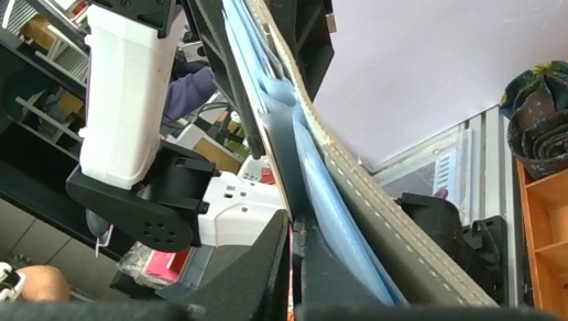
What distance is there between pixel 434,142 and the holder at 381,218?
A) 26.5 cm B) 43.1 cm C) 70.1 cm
C
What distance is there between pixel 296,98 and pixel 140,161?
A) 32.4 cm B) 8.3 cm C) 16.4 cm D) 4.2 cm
A
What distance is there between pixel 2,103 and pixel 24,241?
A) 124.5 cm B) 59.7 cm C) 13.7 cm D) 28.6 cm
A
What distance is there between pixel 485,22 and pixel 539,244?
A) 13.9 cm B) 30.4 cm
B
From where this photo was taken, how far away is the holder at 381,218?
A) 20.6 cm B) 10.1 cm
B
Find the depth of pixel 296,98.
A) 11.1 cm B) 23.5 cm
A
